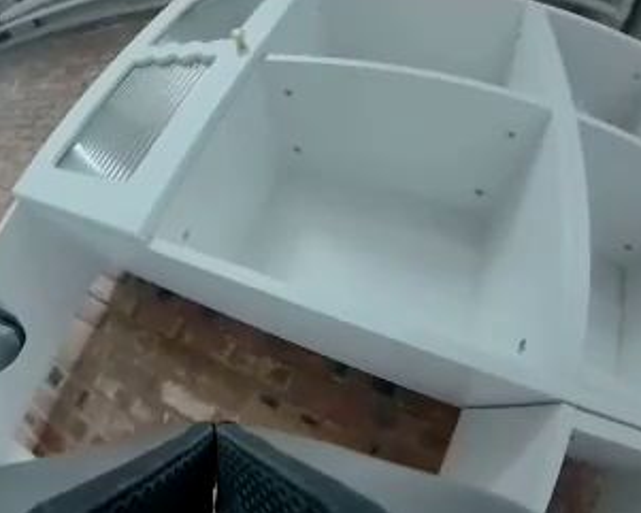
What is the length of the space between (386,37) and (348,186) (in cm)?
36.7

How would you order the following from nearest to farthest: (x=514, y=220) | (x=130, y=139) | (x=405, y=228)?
(x=130, y=139), (x=514, y=220), (x=405, y=228)

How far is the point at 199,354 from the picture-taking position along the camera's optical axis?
0.566 metres

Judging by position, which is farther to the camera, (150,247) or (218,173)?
(218,173)

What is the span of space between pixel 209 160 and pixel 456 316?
432mm

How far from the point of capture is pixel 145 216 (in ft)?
1.008

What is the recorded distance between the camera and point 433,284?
0.535 meters

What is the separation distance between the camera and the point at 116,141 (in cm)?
37.5

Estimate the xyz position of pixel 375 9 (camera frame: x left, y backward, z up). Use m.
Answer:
(-0.146, -0.607, 0.515)

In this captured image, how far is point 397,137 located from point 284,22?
0.270 metres

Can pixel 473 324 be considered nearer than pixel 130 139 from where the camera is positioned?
No

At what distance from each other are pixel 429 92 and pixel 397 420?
49.0 cm

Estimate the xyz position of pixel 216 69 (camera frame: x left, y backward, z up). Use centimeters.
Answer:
(13.7, -41.0, 27.5)

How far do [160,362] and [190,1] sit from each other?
768 mm

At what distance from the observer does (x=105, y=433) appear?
0.490 m

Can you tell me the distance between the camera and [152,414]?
20.20 inches

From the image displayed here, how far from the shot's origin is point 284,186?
0.629 metres

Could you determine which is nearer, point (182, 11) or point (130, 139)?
point (130, 139)

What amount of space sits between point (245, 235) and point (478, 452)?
0.474 meters

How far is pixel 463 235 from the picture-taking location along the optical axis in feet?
1.833

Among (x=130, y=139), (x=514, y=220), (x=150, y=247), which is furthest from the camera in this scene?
(x=514, y=220)

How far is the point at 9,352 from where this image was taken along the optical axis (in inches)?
3.39

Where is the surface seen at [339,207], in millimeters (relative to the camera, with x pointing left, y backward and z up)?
(-37, -602, 90)
